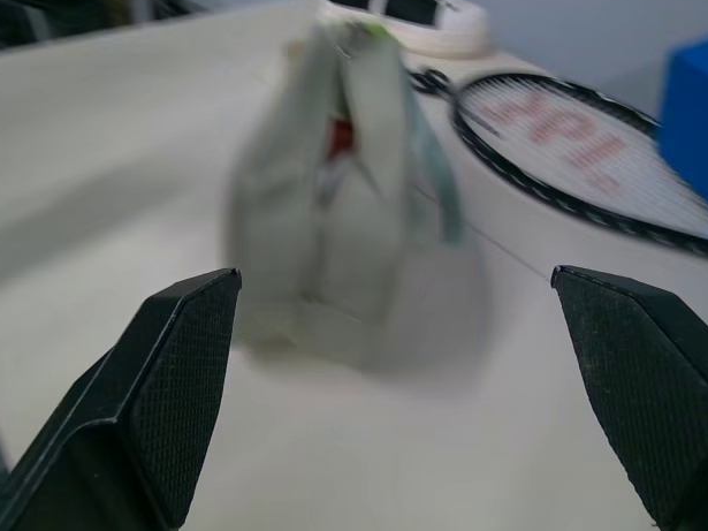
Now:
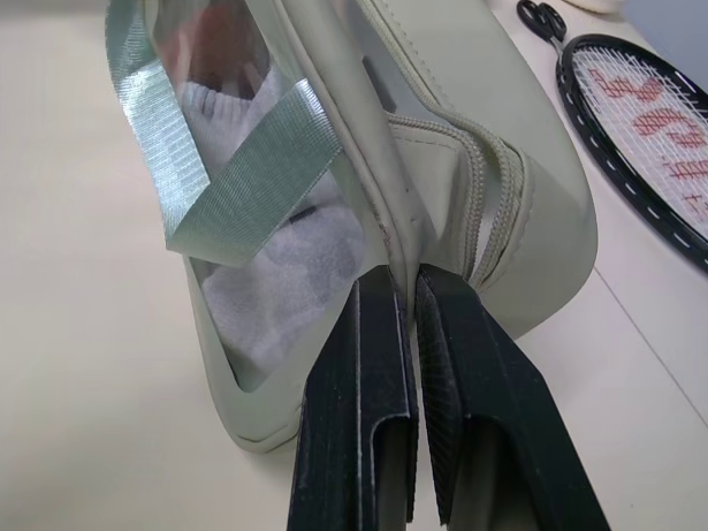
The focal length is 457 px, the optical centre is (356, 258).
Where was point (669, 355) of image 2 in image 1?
hidden
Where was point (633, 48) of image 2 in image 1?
[510, 77]
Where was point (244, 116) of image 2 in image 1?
hidden
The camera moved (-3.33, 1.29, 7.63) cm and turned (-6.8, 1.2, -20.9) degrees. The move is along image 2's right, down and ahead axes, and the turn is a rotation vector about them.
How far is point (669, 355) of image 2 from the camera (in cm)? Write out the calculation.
Match in image 1: hidden, so can't triangulate
Depth ≈ 31.4 cm
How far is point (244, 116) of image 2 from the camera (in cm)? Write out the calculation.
Match in image 1: hidden, so can't triangulate
Depth ≈ 18.4 cm
